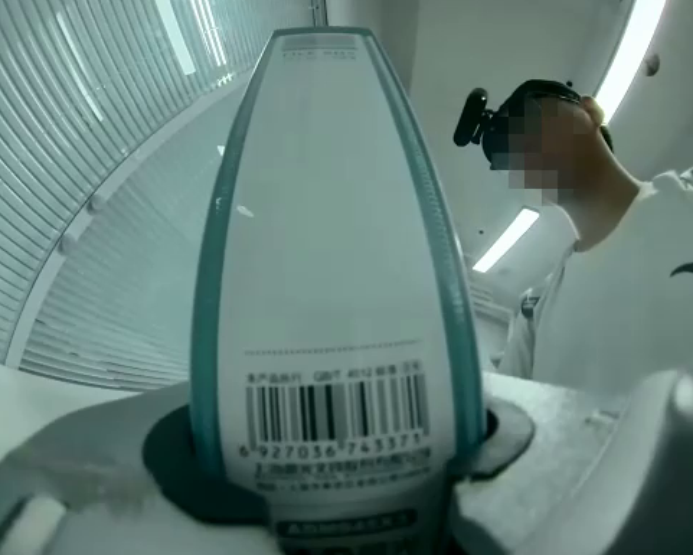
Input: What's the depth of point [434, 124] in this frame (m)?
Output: Approximately 1.546 metres.
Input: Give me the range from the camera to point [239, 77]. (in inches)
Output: Approximately 16.9 inches.
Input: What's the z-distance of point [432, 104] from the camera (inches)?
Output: Approximately 55.1 inches.
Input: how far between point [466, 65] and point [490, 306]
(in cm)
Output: Approximately 290.1 centimetres.
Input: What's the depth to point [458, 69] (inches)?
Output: Approximately 42.5 inches.
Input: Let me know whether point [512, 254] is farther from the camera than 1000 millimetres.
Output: Yes.
